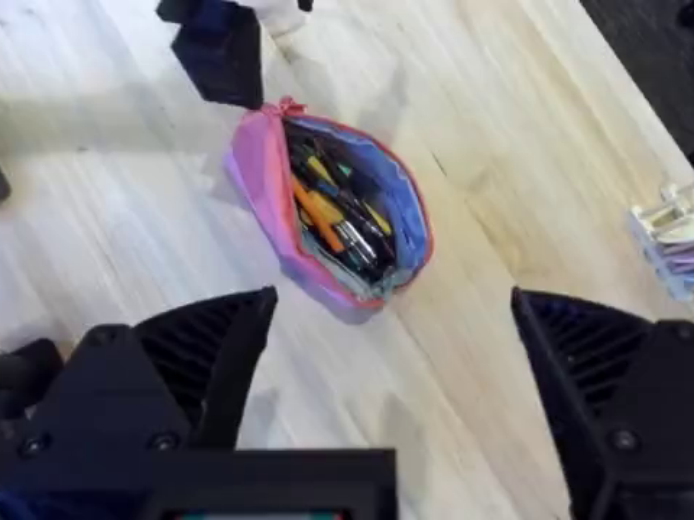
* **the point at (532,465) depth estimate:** 0.523m
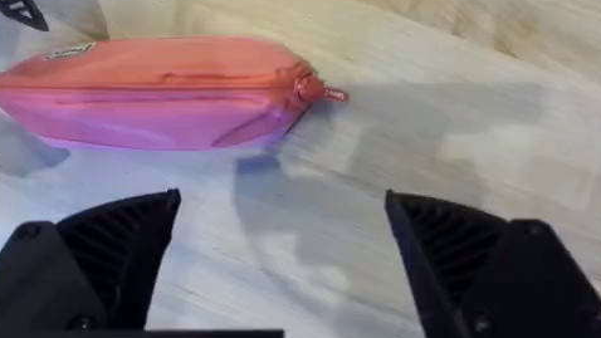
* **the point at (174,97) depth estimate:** 0.288m
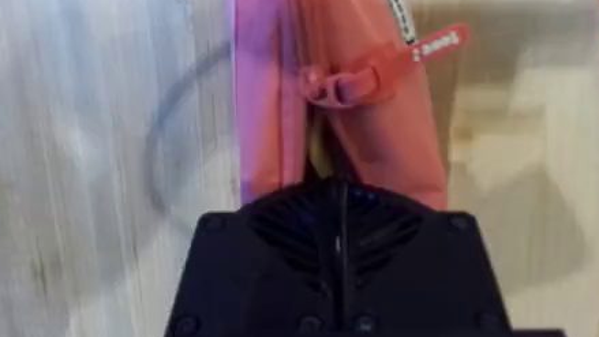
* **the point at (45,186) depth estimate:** 0.304m
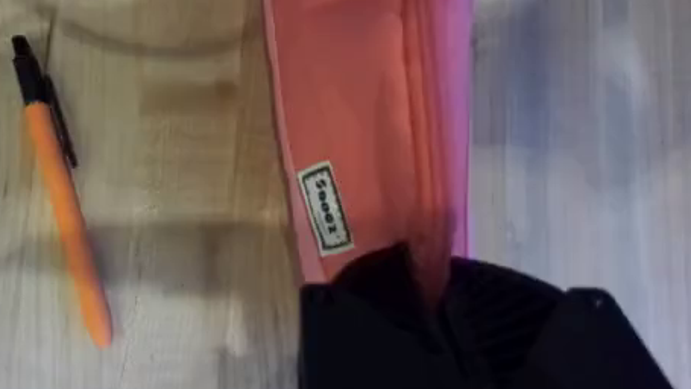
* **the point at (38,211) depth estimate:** 0.239m
